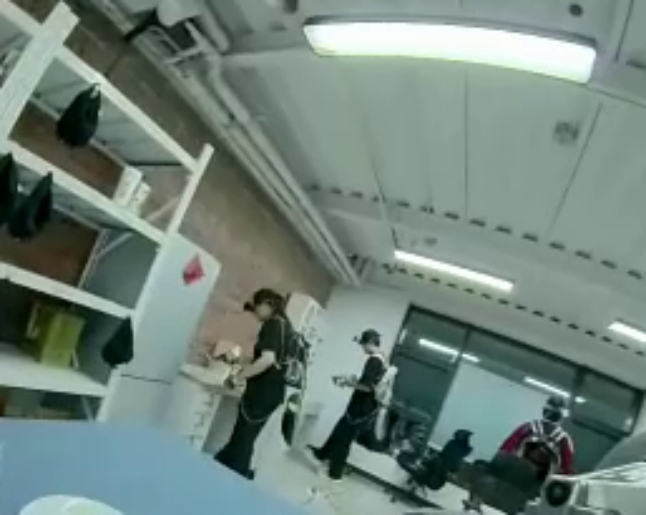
Question: Please tell me the depth of pixel x=212, y=297 as seen from the camera.
A: 3.26 m
B: 1.96 m
Answer: A

Question: Please tell me the depth of pixel x=229, y=488 as seen from the camera.
A: 0.64 m
B: 0.29 m
C: 1.40 m
Answer: A

Question: Please tell me the depth of pixel x=147, y=428 as seen from the camera.
A: 0.08 m
B: 0.17 m
C: 0.36 m
D: 0.79 m
Answer: D

Question: Please tell me the depth of pixel x=8, y=177 as seen from the camera.
A: 0.62 m
B: 1.11 m
C: 0.35 m
Answer: B

Question: Please tell me the depth of pixel x=348, y=368 as seen from the camera.
A: 5.23 m
B: 10.71 m
C: 2.56 m
Answer: A

Question: Please tell me the depth of pixel x=370, y=498 as seen from the camera.
A: 15.68 m
B: 3.52 m
C: 9.53 m
D: 5.79 m
Answer: B

